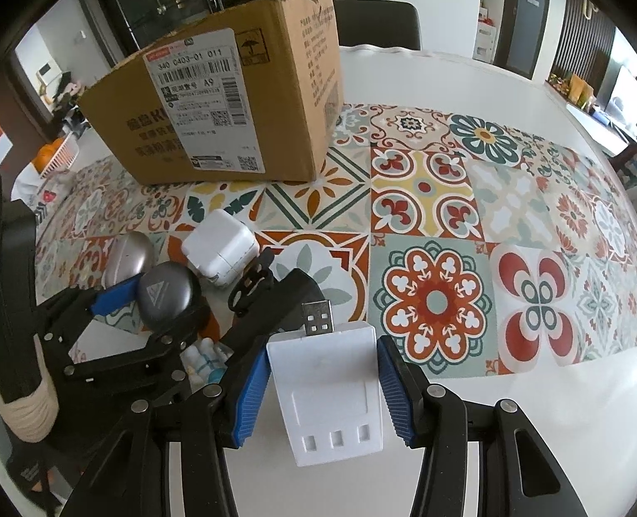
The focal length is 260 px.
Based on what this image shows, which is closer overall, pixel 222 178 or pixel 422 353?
pixel 422 353

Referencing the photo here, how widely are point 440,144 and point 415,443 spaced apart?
0.866ft

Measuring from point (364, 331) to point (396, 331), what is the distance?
0.186 ft

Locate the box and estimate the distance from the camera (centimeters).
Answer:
(219, 114), 15.3 centimeters

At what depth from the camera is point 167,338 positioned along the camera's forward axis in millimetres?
120

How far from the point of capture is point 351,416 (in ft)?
0.34

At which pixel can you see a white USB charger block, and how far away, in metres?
(328, 389), 0.104 metres

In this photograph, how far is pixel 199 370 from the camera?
0.438ft

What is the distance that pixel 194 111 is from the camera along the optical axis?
0.15m

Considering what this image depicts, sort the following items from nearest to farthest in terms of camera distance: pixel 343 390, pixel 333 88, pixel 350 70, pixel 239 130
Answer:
pixel 343 390 → pixel 239 130 → pixel 333 88 → pixel 350 70

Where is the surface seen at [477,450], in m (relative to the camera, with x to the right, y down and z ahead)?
(0.103, 0.122, 0.106)

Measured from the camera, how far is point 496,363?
0.13m

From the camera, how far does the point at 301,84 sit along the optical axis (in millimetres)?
134

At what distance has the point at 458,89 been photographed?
291 millimetres

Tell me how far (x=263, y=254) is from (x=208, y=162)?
0.344 ft

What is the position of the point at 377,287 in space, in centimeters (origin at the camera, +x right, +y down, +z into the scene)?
(4.0, 1.9, 16.7)

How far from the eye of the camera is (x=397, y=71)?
0.33 metres

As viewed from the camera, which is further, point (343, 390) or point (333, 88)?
point (333, 88)

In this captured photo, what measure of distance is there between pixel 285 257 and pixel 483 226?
161mm
